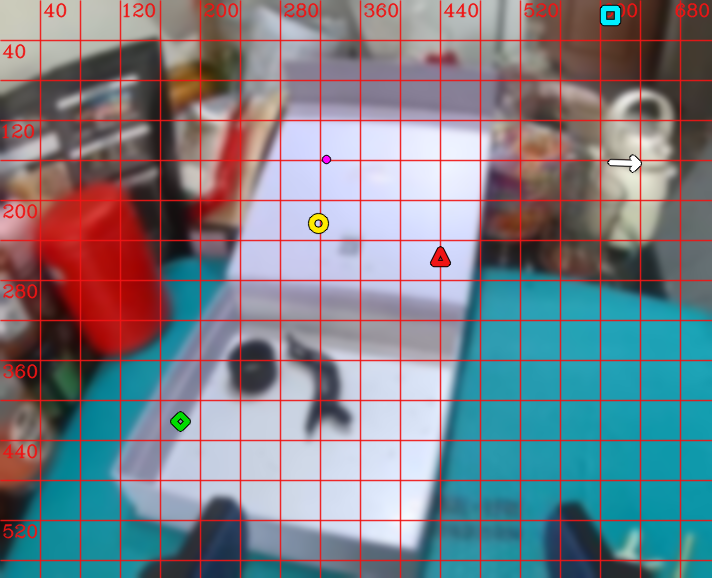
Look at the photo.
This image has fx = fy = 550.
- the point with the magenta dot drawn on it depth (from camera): 21 in
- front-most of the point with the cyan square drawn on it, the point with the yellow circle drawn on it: the point with the yellow circle drawn on it
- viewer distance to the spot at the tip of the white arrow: 21 in
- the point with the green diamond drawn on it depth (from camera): 17 in
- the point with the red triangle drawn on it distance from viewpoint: 19 in
